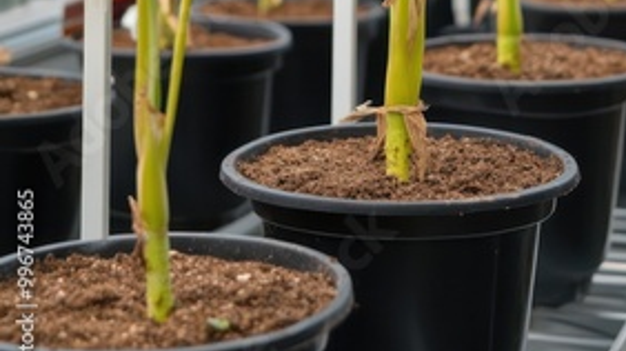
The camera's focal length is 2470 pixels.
Input: Tell me the distance from the viewpoint to the pot rim @ column 402, row 207. A rough figure will do.
Output: 1.7 m.
Input: Nearer to camera: the black plastic pot @ column 564, row 127, or the thick green stem @ column 149, row 103?
Output: The thick green stem.
Input: How far is the white plant marker @ column 98, row 14 from where the picture was taken? A rough figure will do.
Output: 1.7 m.
